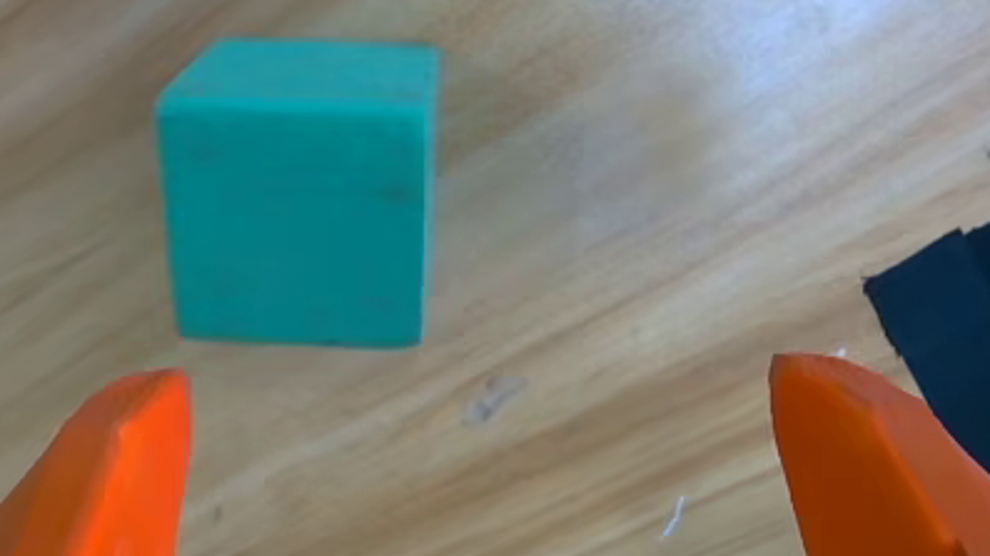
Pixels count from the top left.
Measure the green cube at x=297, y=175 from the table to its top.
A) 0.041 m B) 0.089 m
A

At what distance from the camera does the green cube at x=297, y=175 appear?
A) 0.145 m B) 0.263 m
A

